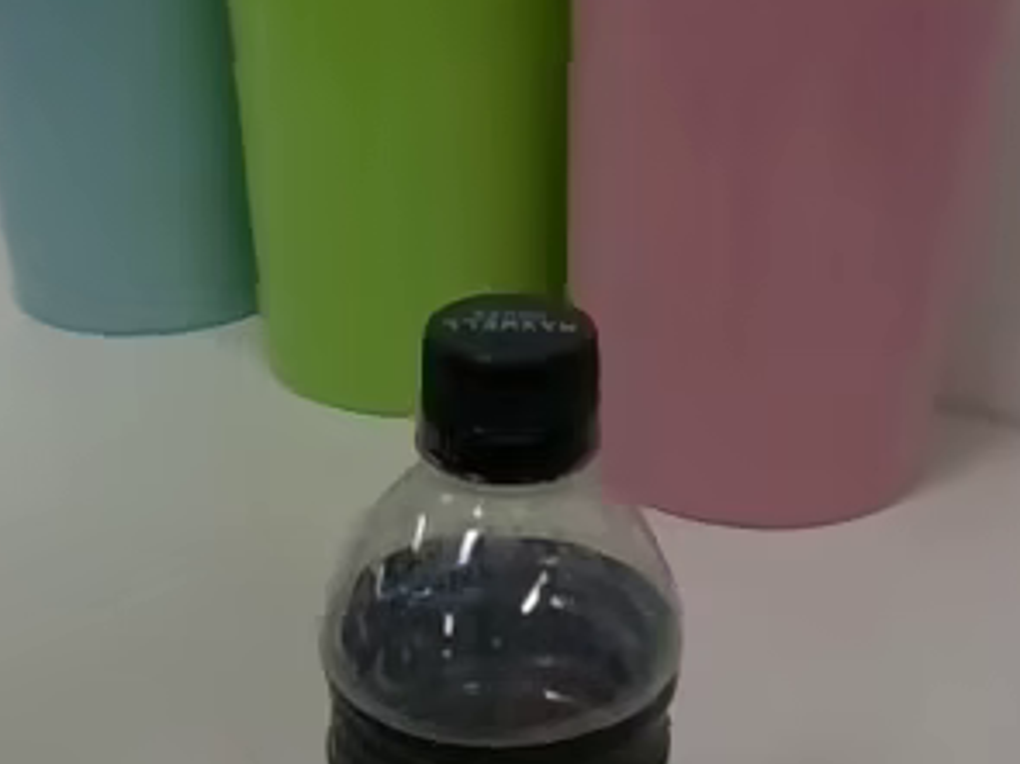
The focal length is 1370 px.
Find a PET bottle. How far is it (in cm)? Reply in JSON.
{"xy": [503, 751], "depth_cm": 23.7}
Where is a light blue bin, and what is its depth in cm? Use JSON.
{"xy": [98, 63], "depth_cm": 60.7}
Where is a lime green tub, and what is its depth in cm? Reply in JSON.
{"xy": [395, 105], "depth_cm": 53.2}
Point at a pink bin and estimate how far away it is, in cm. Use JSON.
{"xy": [800, 178], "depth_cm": 45.5}
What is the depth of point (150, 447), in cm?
57.8
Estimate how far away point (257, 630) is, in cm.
46.6
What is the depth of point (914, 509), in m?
0.542
